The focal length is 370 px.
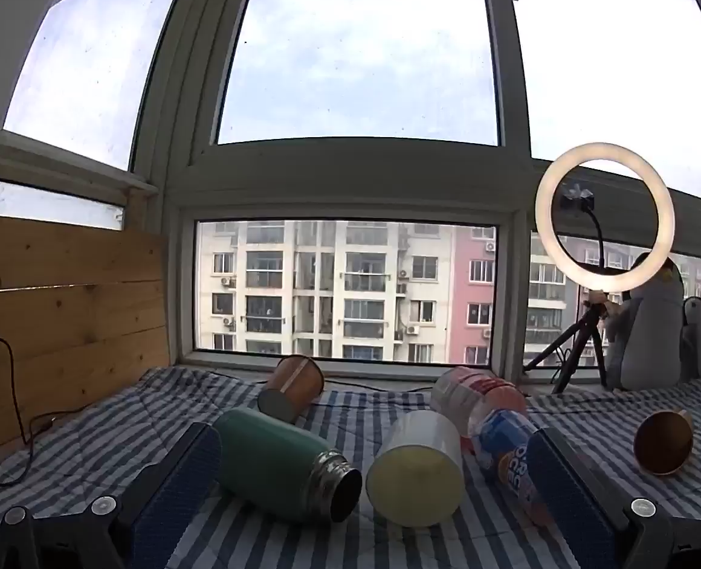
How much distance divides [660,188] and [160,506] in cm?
68.5

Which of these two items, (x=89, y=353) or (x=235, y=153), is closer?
(x=89, y=353)

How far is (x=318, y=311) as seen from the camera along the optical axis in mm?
778

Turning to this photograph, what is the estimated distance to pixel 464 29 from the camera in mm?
680

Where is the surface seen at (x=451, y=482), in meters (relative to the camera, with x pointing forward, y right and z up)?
(0.243, 0.074, -0.148)

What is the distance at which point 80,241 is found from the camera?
472 millimetres

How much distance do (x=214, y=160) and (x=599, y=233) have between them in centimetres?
76.3

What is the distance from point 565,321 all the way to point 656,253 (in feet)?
0.905

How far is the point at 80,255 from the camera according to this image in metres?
0.472

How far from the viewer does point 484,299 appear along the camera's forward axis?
73.7cm

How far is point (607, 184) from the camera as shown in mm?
609

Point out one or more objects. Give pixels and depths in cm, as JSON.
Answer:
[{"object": "yellow cup", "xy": [417, 476], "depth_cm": 24.9}]

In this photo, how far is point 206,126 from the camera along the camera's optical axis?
72.3cm

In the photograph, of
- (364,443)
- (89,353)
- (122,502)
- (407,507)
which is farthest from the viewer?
(89,353)

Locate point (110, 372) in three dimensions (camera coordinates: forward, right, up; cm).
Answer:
(52.9, -41.4, -14.1)

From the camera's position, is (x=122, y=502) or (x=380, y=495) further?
(x=380, y=495)

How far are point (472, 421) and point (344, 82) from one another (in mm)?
691

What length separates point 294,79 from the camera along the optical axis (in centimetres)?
72.5
